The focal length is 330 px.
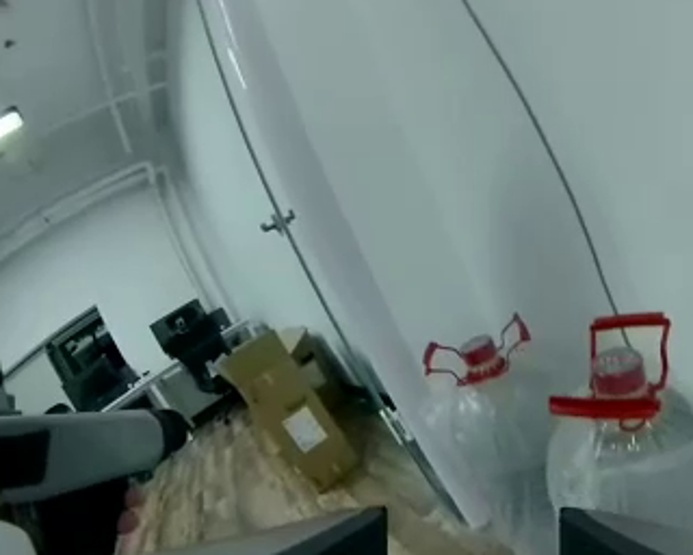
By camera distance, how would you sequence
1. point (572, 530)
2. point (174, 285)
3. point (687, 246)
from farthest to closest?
point (174, 285) → point (687, 246) → point (572, 530)

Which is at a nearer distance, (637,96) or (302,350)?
(637,96)

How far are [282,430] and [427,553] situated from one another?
71.9cm

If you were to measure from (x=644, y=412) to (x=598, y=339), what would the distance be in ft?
0.638

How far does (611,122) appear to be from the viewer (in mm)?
339

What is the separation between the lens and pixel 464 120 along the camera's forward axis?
562mm

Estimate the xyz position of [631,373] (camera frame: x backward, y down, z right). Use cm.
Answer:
(-23.6, 9.0, 28.8)

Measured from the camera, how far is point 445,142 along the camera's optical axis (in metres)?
0.616

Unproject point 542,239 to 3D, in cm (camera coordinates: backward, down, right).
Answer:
(-49.7, -8.0, 32.7)

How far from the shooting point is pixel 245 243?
2454 mm

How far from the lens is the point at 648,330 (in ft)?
0.943

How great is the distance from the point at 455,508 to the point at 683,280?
74.8cm

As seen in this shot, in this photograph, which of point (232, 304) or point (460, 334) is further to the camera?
point (232, 304)

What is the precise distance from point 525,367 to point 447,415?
0.568 ft

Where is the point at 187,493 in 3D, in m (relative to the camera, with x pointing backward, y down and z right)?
(-1.959, 1.336, -1.182)

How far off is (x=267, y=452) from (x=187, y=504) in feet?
2.083

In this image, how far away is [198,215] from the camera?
364.6 centimetres

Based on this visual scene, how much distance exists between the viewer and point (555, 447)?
1.042 ft

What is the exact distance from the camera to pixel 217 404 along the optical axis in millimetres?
3537

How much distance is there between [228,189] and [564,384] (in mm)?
2293

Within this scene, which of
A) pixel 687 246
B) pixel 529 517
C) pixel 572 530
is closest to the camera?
pixel 572 530

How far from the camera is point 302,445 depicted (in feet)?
3.993

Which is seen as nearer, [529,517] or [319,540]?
[319,540]
